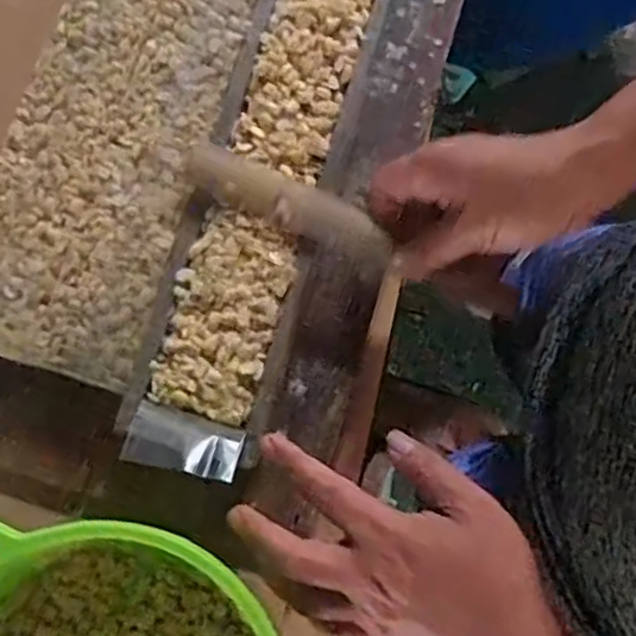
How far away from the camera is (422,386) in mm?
1251

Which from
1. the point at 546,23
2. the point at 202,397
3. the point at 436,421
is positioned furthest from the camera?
the point at 436,421

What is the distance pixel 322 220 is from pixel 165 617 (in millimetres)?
260

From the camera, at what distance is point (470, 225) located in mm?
401

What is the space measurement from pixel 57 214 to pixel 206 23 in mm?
161

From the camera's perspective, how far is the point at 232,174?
454 mm

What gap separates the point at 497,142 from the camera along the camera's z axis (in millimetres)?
402

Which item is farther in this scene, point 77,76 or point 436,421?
point 436,421

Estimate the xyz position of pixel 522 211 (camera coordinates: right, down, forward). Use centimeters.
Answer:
(11.1, -5.9, 39.3)

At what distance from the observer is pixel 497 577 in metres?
0.382

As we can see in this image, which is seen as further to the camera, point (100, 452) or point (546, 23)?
point (546, 23)

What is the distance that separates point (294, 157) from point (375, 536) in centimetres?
23.0

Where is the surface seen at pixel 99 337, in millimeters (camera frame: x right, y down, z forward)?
(-135, 11, 445)

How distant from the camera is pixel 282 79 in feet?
1.526

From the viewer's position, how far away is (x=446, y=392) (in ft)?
4.122

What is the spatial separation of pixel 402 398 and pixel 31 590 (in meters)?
0.852

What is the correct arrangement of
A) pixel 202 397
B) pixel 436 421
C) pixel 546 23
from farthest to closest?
pixel 436 421 → pixel 546 23 → pixel 202 397

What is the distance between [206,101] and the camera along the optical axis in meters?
0.464

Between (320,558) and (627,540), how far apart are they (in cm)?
15.5

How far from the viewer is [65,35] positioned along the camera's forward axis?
46.7cm

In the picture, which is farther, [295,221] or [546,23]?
[546,23]

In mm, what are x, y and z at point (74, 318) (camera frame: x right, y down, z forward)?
(-150, -1, 445)

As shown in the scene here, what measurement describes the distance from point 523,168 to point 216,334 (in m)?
0.203
